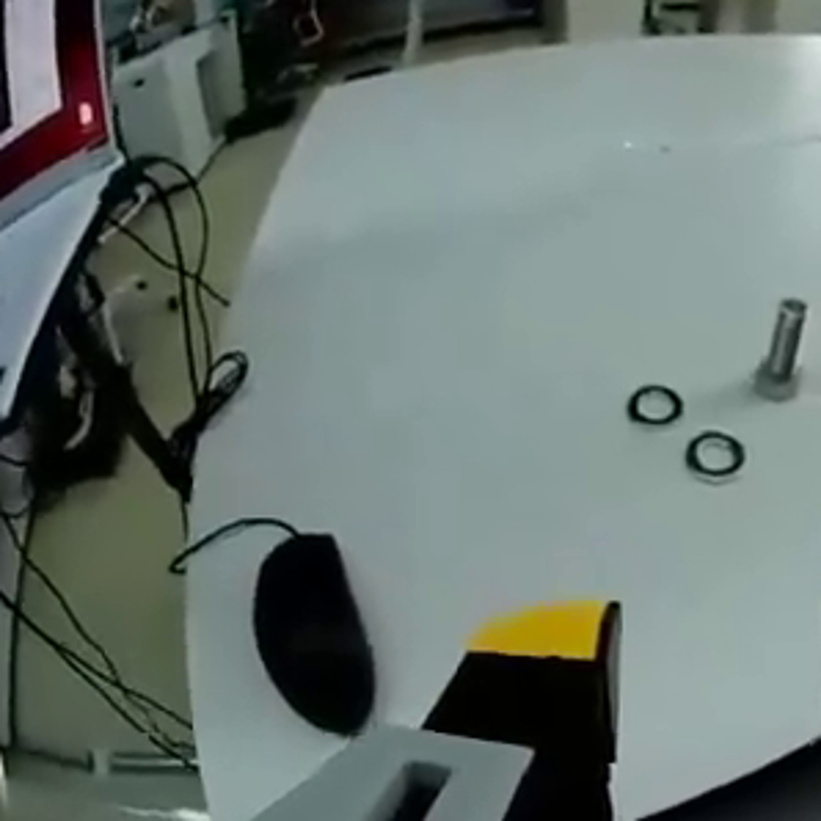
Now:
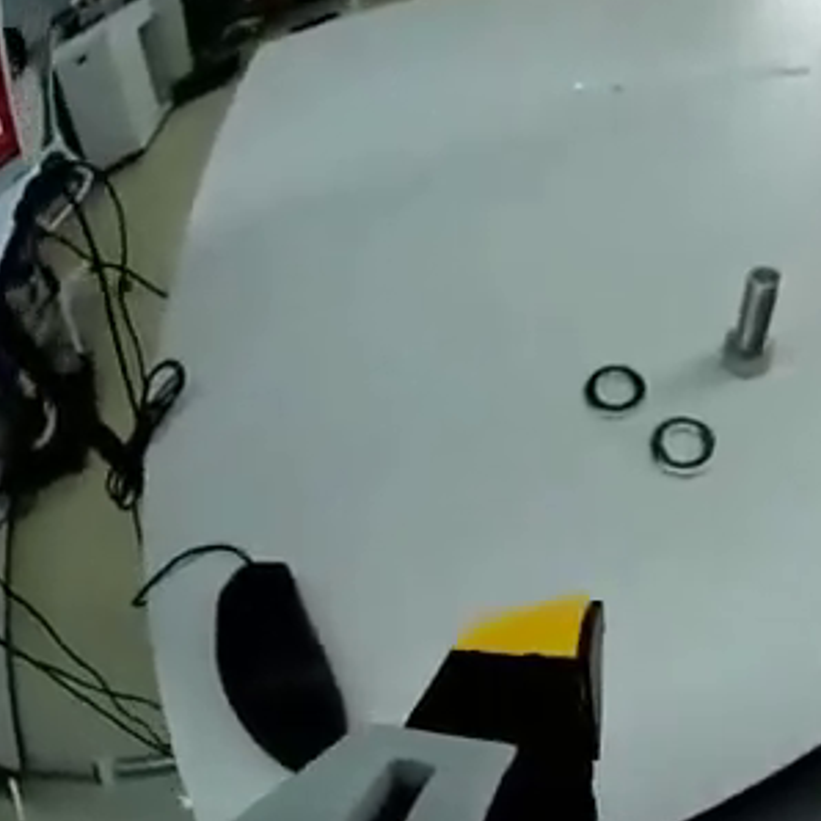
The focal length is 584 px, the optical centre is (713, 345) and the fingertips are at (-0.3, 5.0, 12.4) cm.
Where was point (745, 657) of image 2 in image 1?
[759, 652]
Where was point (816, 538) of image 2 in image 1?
out of view
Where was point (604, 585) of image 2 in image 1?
[628, 585]
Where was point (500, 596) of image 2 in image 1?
[528, 590]
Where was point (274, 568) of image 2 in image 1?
[320, 540]
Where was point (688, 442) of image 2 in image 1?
[719, 454]
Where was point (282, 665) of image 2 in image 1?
[320, 632]
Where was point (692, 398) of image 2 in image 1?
[726, 416]
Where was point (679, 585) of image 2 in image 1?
[702, 583]
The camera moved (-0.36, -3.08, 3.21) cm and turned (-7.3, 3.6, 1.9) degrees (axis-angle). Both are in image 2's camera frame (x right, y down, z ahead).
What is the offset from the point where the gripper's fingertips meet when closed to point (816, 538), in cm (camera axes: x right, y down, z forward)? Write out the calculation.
Match in image 1: out of view, so can't triangulate
Depth ≈ 28.7 cm
Right of the camera ≈ 5.3 cm
Down from the camera ≈ 10.0 cm
Offset = (right, down, depth) - fingertips = (5.3, 10.0, 28.7) - (-0.3, 5.0, 12.4) = (5.6, 5.0, 16.3) cm
Between the fingers? no
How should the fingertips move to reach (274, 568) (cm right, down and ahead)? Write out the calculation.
Match in image 1: (320, 540)
Lens distortion: too large to triangulate
Depth ≈ 22.0 cm
Right of the camera ≈ -22.6 cm
Down from the camera ≈ 11.5 cm
Offset = (right, down, depth) - fingertips = (-22.6, 11.5, 22.0) - (-0.3, 5.0, 12.4) = (-22.3, 6.5, 9.6) cm
Between the fingers? no
